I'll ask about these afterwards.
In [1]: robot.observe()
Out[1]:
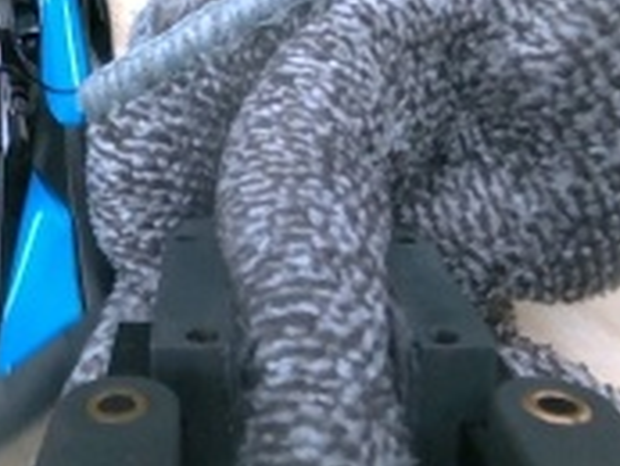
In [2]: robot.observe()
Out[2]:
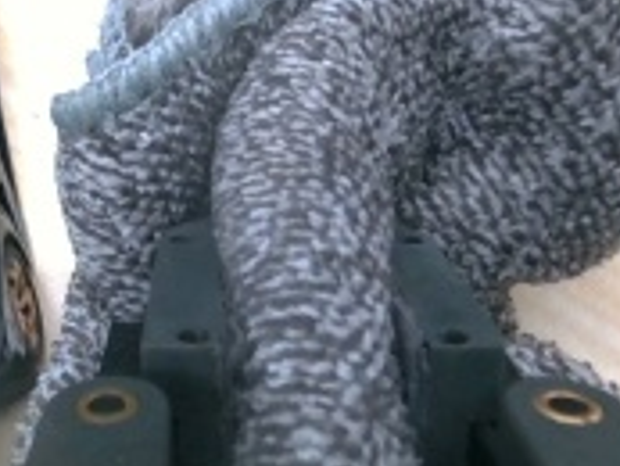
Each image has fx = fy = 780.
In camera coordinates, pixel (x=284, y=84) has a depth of eight centimetres.
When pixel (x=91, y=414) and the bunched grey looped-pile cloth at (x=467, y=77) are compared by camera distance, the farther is the bunched grey looped-pile cloth at (x=467, y=77).
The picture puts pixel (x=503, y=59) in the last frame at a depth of nine centimetres.
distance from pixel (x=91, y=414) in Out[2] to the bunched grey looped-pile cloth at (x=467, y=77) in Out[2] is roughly five centimetres
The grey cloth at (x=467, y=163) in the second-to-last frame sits nine centimetres from the camera.
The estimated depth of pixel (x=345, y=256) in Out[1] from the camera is seven centimetres.
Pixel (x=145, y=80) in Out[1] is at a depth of nine centimetres.
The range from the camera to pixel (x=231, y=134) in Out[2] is eight centimetres.
